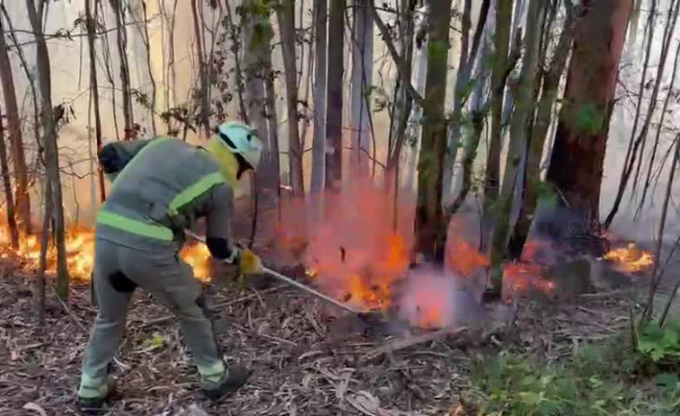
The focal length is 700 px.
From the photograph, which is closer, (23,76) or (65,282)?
(65,282)

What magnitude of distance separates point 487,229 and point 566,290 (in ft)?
1.82

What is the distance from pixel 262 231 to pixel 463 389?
1.79 m

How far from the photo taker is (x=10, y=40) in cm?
416

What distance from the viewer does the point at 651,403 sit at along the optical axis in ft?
8.48

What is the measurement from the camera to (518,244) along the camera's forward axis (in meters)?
3.83

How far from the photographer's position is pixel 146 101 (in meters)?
3.98

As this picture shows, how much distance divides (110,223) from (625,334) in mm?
2127

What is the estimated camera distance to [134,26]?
4191mm

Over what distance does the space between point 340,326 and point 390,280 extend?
0.55 metres

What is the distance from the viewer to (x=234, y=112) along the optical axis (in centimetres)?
429

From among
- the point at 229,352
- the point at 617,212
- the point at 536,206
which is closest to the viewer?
the point at 229,352

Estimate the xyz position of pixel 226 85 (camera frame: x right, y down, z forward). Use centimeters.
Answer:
(-64, -69, 397)

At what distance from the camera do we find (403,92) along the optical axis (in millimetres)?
3797

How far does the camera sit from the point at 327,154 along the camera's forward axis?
4.20 m

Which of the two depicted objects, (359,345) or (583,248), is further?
(583,248)

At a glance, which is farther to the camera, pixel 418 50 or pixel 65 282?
pixel 418 50

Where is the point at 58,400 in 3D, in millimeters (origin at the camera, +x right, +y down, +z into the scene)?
(-1087, 743, 2711)

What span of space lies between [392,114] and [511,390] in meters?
1.79

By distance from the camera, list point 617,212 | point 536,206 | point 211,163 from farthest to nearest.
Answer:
point 617,212, point 536,206, point 211,163

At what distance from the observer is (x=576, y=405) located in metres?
2.50

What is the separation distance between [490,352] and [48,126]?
2.12 meters

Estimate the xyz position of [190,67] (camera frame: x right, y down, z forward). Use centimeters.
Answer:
(-92, -86, 432)
